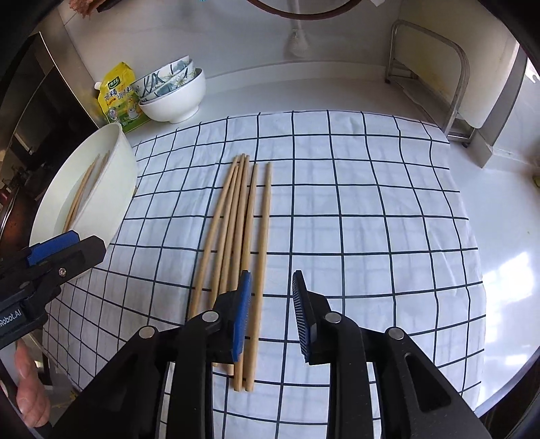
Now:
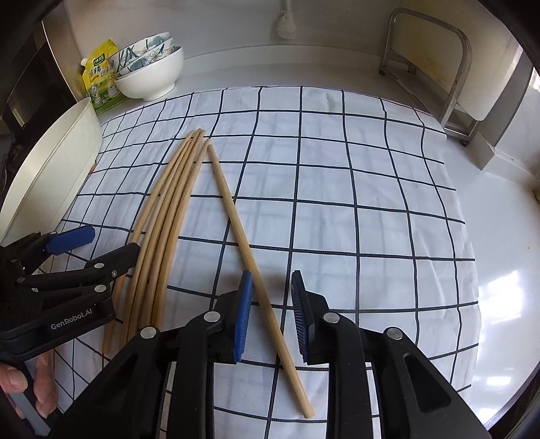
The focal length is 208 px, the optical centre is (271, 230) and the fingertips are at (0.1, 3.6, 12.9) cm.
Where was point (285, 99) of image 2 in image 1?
[315, 123]
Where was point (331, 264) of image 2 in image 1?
[370, 262]
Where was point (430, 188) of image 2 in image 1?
[439, 194]
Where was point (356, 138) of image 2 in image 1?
[377, 156]
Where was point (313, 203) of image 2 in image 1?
[353, 216]
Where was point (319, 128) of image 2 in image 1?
[347, 149]
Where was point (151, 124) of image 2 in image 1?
[190, 148]
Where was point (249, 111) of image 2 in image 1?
[286, 136]
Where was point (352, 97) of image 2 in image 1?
[371, 119]
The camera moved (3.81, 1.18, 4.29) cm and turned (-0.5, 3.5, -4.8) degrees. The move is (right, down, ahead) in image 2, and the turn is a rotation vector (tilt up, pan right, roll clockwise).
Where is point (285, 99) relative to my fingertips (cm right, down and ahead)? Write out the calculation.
In image 1: (315, 123)
Lens distortion: too large to triangulate
Depth ~ 19.8 cm
Right of the camera ~ 1.5 cm
Down from the camera ~ -14.6 cm
From the fingertips = (right, down, depth) - fingertips = (1.5, -14.6, 19.8) - (0.1, 3.6, 12.9) = (1.4, -18.2, 6.9) cm
Would closing now pinch that exact spot? no
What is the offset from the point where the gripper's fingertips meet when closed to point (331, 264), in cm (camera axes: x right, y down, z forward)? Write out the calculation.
In image 1: (370, 262)
Lens distortion: too large to triangulate
Depth ~ 13.4 cm
Right of the camera ~ 4.0 cm
Down from the camera ~ 2.3 cm
From the fingertips = (right, down, depth) - fingertips = (4.0, 2.3, 13.4) - (0.1, 3.6, 12.9) = (3.9, -1.3, 0.5) cm
Would closing now pinch that exact spot? maybe
